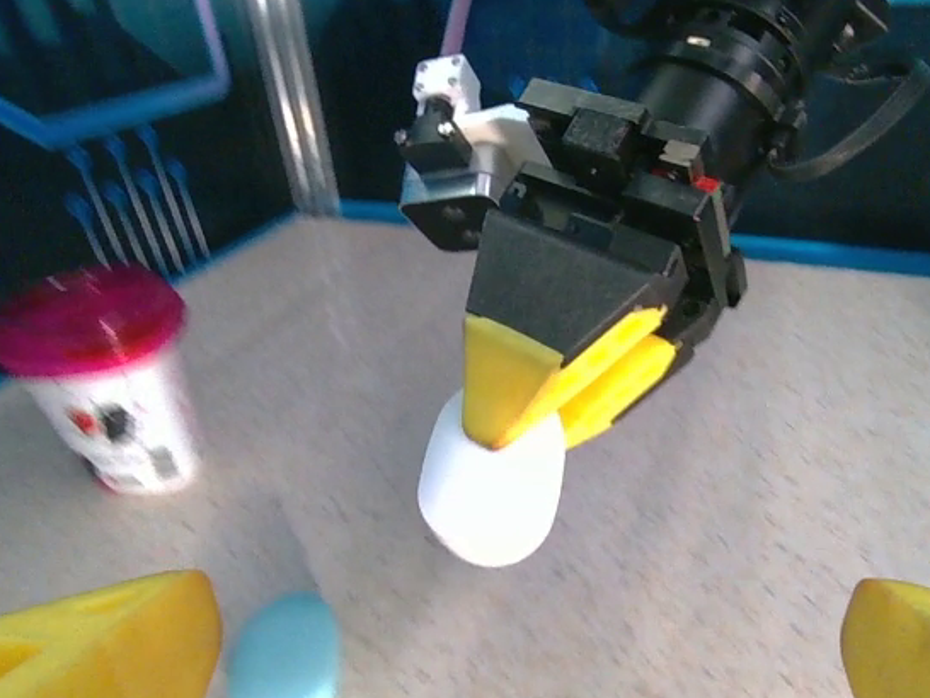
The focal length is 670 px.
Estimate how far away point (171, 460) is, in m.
0.373
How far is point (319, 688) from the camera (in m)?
0.250
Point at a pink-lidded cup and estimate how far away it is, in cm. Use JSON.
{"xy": [89, 337], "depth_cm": 32.3}
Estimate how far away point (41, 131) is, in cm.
53.1
